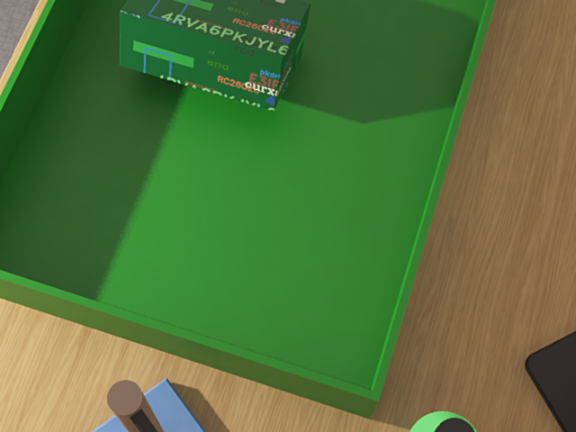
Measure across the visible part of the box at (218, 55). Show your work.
Real size ≈ 17.3 cm
Endpoints: (120, 55), (301, 55)
Size in the image = 301 - 120 = 181 px
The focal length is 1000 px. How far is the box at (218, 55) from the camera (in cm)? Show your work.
Distance = focal length · real size / size in the image = 1000 · 17.3 / 181 = 95.6 cm
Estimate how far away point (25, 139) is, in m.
0.96
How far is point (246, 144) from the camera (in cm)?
96.2
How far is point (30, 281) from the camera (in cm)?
83.0
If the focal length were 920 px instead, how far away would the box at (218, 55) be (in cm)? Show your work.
Distance = focal length · real size / size in the image = 920 · 17.3 / 181 = 87.9 cm
